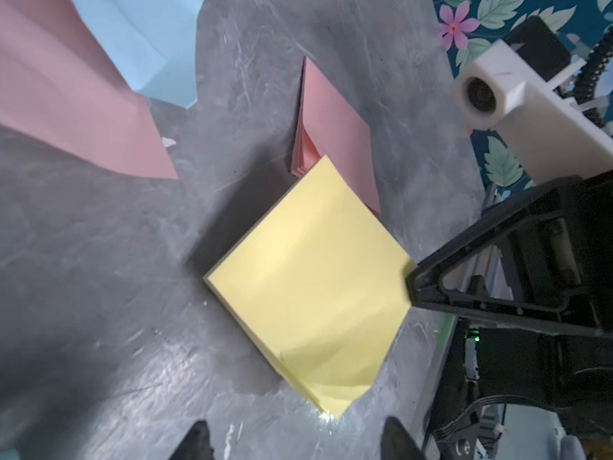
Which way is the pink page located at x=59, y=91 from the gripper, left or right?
Left
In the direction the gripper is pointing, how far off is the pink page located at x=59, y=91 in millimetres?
47 millimetres
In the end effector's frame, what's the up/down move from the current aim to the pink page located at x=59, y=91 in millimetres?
Up 73 millimetres
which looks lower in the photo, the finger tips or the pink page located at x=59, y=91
The finger tips
